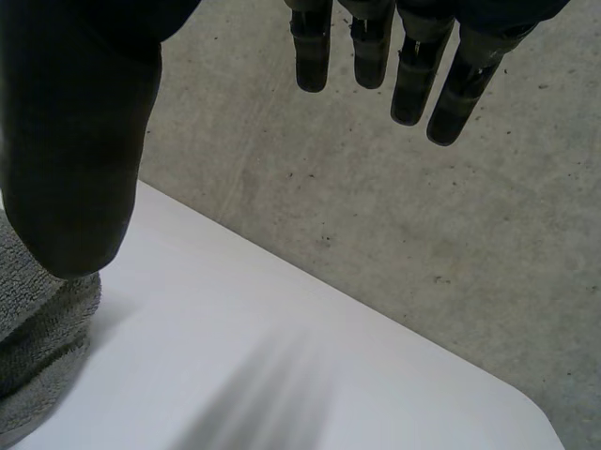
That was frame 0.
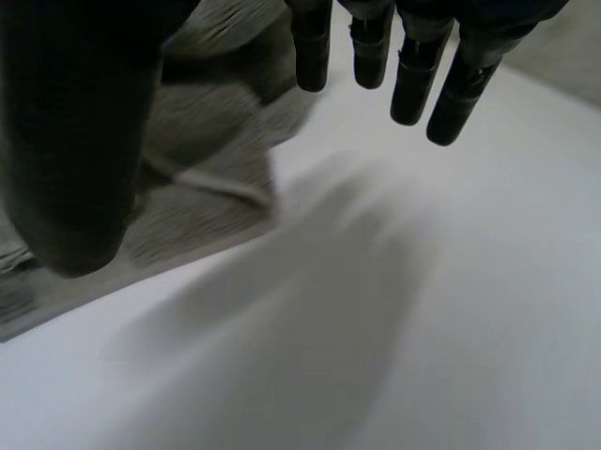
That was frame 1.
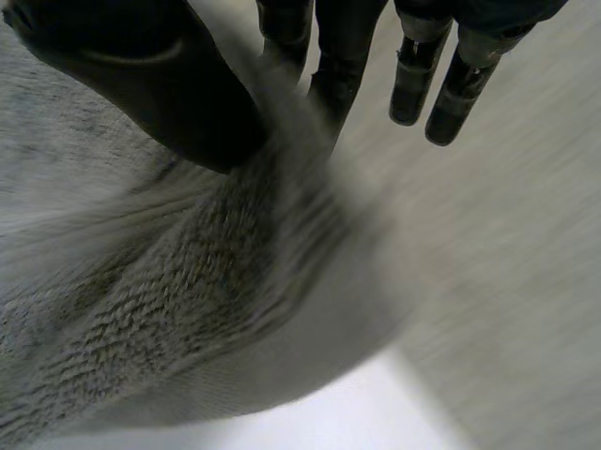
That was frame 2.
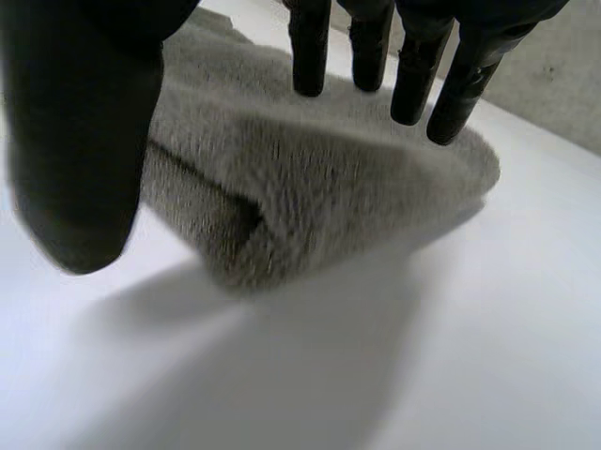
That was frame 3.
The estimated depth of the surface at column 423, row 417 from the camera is 19.1 centimetres.
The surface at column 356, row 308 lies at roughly 23.0 centimetres from the camera.
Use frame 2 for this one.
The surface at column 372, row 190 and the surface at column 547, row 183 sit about 23.5 centimetres from each other.
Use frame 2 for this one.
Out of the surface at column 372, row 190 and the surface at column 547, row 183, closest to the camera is the surface at column 547, row 183.
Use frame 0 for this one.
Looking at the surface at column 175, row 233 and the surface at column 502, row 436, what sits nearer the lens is the surface at column 502, row 436.
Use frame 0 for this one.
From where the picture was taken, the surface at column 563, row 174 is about 55.6 centimetres away.
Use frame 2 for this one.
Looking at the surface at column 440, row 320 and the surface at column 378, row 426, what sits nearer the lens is the surface at column 378, row 426.
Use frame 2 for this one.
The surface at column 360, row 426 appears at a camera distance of 44.7 centimetres.
